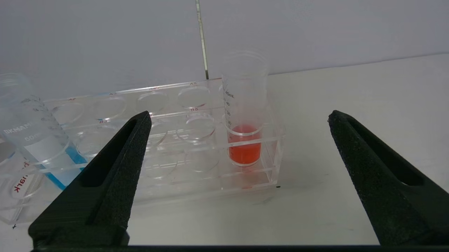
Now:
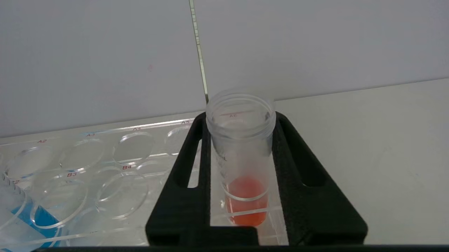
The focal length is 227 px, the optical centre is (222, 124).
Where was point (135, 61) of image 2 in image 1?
[153, 29]
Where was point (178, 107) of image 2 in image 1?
[188, 72]
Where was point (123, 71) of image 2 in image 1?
[142, 37]
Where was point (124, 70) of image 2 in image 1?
[143, 37]
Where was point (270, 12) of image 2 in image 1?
out of view
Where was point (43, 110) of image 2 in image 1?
[72, 71]
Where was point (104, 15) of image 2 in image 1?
out of view
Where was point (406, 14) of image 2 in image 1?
out of view
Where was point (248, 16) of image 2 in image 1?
out of view
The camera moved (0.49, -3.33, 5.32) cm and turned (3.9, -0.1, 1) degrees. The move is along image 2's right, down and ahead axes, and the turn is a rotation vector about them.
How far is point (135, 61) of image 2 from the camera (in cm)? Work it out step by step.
In image 1: (153, 29)
Lens distortion: small
Corrected for the turn = (153, 29) rotated by (-3.9, 0.1, -1) degrees = (154, 48)
Disparity in x = 154 - 135 = 19 px
Pixels from centre = 154 - 222 = -68 px
Depth = (focal length * move right - pixels from centre * move ahead) / disparity = (227 * 0.49 - (-68) * 5.32) / 19 = (111.23 - (-361.76)) / 19 = 472.99 / 19 = 24.9 cm
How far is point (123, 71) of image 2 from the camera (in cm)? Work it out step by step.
In image 1: (142, 37)
Lens distortion: small
Corrected for the turn = (142, 37) rotated by (-3.9, 0.1, -1) degrees = (143, 56)
Disparity in x = 143 - 123 = 20 px
Pixels from centre = 143 - 222 = -79 px
Depth = (focal length * move right - pixels from centre * move ahead) / disparity = (227 * 0.49 - (-79) * 5.32) / 20 = (111.23 - (-420.28)) / 20 = 531.51 / 20 = 26.6 cm
